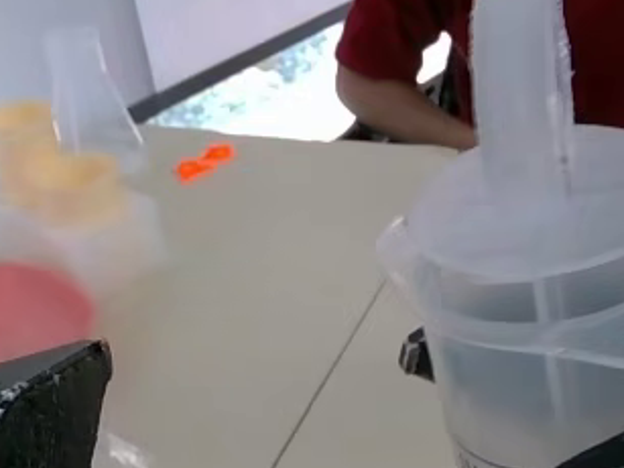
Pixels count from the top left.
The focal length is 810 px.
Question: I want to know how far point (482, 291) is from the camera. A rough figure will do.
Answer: 121 millimeters

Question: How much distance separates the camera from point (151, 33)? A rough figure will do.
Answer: 1061 millimeters

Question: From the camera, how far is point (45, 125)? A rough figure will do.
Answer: 573 millimeters

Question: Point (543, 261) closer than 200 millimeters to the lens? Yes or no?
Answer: Yes

